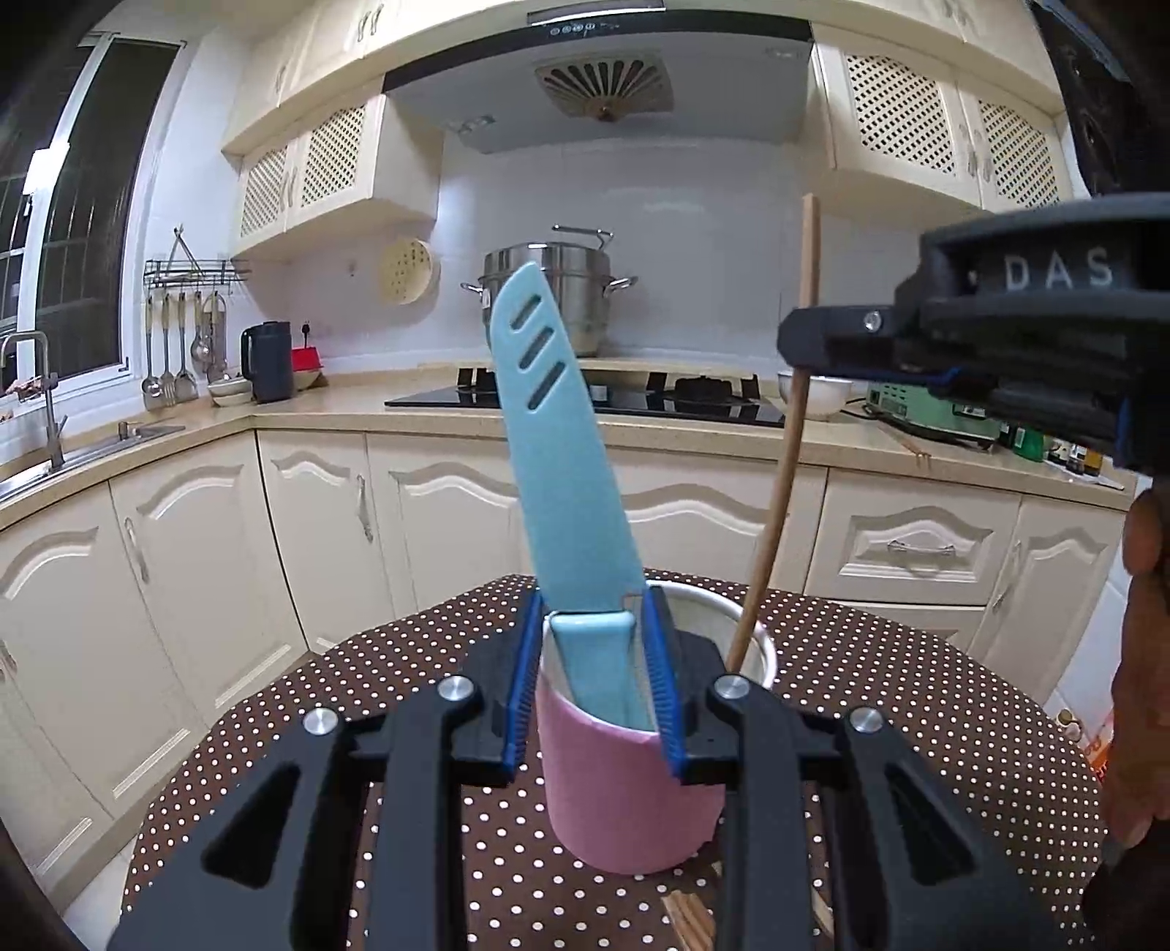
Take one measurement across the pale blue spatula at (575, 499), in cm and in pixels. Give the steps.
Actual size ≈ 2.5 cm
Opposite edges: (524, 515), (616, 487)
Size in pixels = √((616 - 524)² + (515 - 487)²) = 96 px
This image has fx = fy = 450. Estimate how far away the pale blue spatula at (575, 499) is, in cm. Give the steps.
Depth = focal length · actual size / size in pixels = 450 · 2.5 / 96 = 11.7 cm
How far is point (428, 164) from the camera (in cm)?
106.1
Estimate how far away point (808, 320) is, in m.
0.091
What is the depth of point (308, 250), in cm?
124.1
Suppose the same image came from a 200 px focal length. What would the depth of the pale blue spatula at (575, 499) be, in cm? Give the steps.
Depth = focal length · actual size / size in pixels = 200 · 2.5 / 96 = 5.2 cm
